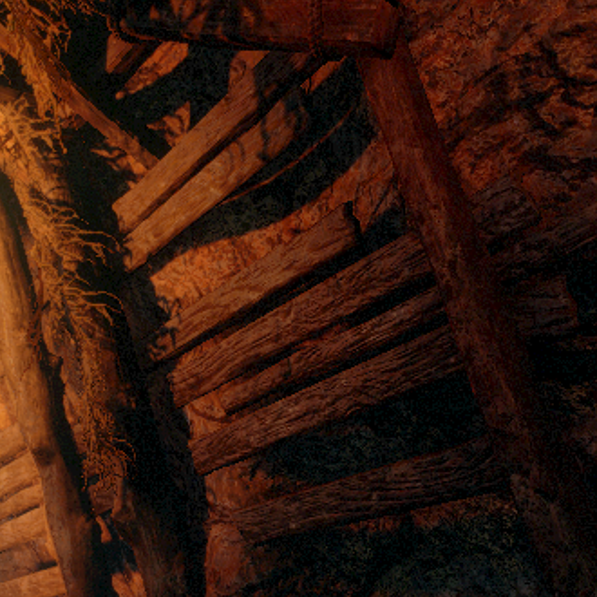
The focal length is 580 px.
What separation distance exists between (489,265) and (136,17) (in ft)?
7.87

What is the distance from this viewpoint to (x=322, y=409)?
10.3 ft

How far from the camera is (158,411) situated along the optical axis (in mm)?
4409

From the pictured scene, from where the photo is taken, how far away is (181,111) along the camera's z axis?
4.47 m

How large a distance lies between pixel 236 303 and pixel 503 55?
6.38 feet

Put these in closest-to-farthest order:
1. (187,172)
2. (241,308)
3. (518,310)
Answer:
(518,310) → (241,308) → (187,172)

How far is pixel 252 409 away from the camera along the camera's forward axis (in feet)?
12.1

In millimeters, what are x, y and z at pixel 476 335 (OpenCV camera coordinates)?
(722, 156, 2261)

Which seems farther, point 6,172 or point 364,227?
point 6,172

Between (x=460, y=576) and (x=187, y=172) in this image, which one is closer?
(x=460, y=576)

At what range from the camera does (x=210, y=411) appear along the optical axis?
3.80 meters

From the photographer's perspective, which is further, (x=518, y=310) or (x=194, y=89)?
(x=194, y=89)

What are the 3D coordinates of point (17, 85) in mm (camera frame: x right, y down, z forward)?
(-1824, -1369, 4188)

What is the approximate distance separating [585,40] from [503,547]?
8.09ft

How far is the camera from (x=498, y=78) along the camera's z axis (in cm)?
273

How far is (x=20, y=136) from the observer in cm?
425

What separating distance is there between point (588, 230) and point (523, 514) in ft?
3.77

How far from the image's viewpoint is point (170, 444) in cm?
430

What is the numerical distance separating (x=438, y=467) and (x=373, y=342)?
0.70 meters

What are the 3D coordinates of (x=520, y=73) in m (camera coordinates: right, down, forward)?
(1.03, -1.02, 2.67)

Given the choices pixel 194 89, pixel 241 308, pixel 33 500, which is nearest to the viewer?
pixel 241 308

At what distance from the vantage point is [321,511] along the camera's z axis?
3.12 meters

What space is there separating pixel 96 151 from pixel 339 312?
8.37ft
